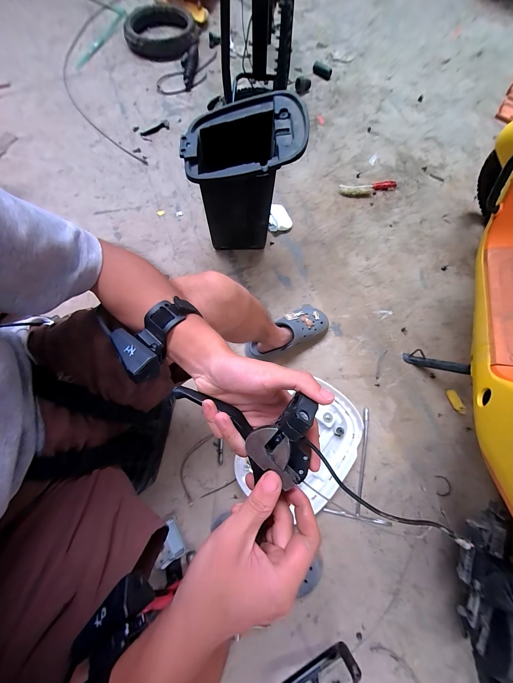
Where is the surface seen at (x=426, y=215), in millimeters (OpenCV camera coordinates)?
(648, -480, 903)

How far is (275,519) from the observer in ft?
0.693

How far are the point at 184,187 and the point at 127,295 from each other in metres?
0.818

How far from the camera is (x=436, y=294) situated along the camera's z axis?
2.650 feet

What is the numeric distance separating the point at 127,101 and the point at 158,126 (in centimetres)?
17.8

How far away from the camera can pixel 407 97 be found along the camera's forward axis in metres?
1.055

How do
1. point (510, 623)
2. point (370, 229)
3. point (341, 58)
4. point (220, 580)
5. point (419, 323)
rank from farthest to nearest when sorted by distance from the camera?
point (341, 58) > point (370, 229) > point (419, 323) > point (510, 623) > point (220, 580)

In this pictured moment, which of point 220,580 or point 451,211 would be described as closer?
point 220,580

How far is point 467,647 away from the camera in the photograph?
54.3 centimetres

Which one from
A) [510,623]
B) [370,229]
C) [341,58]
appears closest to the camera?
[510,623]

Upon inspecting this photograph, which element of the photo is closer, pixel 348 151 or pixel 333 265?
pixel 333 265

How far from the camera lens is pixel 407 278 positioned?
2.701ft

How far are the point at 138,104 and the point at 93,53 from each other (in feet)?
1.601

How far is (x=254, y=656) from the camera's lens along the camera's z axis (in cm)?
54.0

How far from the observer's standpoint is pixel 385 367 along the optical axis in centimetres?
73.7

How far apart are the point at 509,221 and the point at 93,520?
1.049m

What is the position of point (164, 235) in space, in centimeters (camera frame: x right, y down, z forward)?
(-33.7, -38.8, 86.2)

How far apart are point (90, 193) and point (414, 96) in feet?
4.776

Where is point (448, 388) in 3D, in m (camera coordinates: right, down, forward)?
(0.586, 0.144, 0.721)

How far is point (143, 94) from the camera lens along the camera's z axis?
0.992 meters

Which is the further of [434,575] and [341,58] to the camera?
[341,58]

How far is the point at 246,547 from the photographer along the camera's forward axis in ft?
0.594

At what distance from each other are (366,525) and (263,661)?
0.374 m
